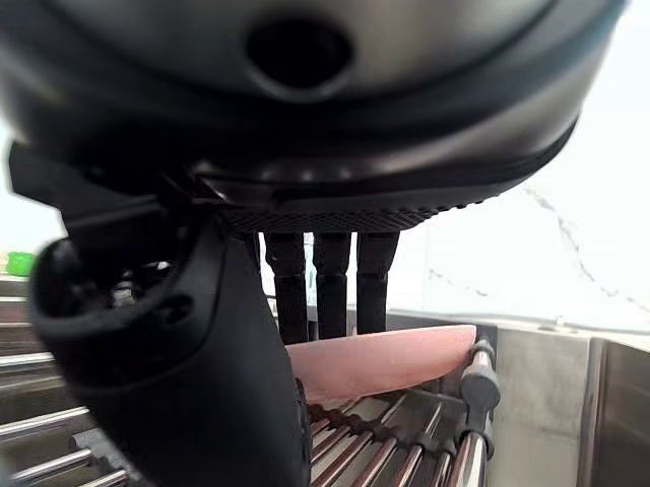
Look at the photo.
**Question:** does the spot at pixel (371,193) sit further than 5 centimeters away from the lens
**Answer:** Yes.

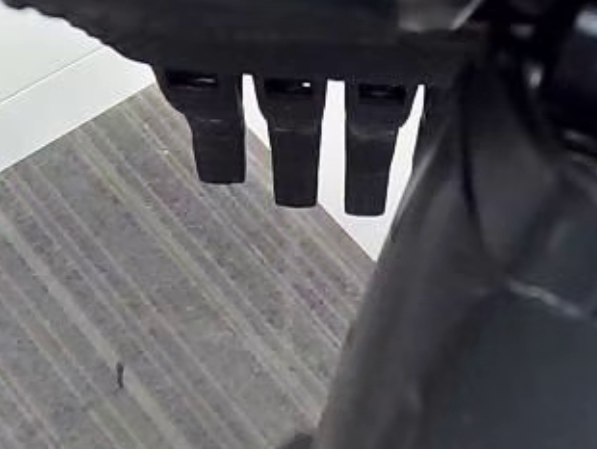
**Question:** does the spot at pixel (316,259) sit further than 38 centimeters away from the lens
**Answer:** Yes.

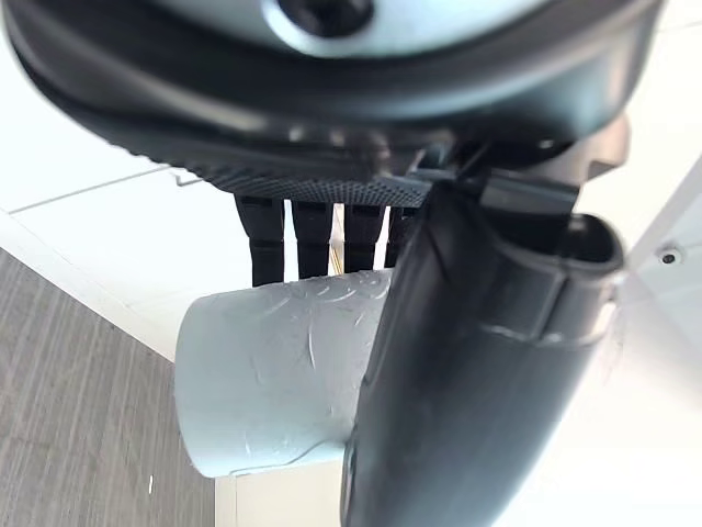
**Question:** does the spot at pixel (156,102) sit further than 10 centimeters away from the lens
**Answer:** No.

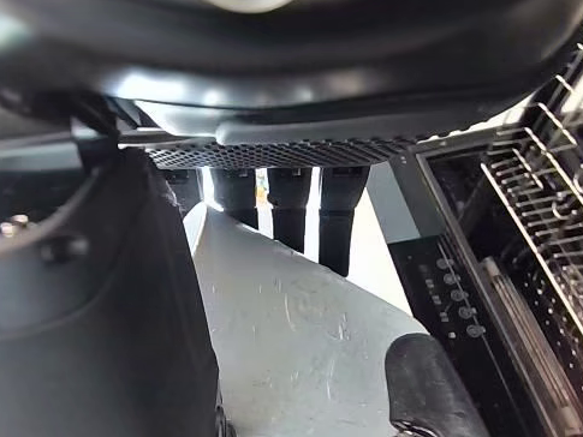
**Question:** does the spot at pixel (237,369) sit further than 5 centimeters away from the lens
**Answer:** Yes.

